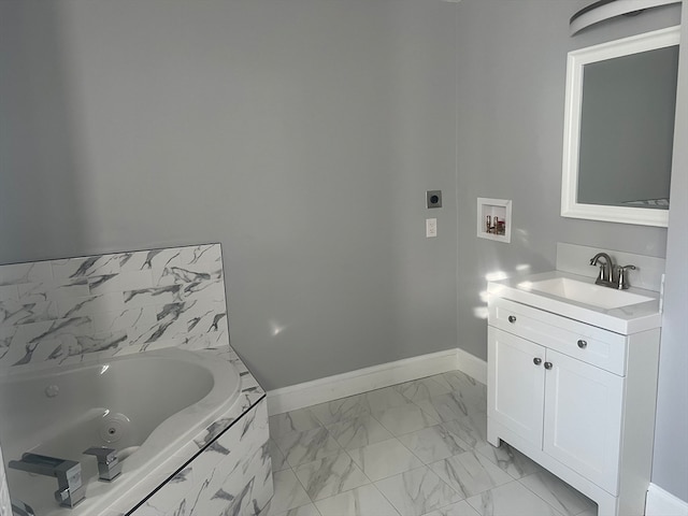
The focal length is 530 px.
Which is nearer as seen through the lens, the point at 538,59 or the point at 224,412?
the point at 224,412

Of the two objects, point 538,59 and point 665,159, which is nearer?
point 665,159

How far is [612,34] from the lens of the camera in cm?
230

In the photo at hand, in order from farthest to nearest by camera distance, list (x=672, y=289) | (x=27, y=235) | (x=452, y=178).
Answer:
(x=452, y=178), (x=27, y=235), (x=672, y=289)

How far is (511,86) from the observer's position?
2893 millimetres

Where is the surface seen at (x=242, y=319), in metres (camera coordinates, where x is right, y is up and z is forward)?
(-0.56, -0.34, 2.95)

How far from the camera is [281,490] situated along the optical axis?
7.84ft

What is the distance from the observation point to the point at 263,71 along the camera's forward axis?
280cm

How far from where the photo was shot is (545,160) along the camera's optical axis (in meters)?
2.73

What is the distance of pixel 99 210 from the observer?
101 inches

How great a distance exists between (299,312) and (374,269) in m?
0.53

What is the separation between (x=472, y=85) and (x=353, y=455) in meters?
2.19

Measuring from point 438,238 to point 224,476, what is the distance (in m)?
1.99

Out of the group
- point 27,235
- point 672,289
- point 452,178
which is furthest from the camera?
point 452,178

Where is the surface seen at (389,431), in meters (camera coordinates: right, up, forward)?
(0.24, -0.93, 2.86)

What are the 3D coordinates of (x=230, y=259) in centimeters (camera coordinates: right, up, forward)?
(-61, -1, 287)

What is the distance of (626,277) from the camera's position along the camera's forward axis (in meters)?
2.32

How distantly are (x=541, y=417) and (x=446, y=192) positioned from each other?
1548 millimetres

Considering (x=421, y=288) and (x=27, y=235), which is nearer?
(x=27, y=235)

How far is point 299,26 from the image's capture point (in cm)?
284

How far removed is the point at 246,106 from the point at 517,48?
4.79 feet

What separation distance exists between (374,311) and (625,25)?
1.94 meters

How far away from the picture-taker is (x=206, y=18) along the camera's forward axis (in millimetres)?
2643
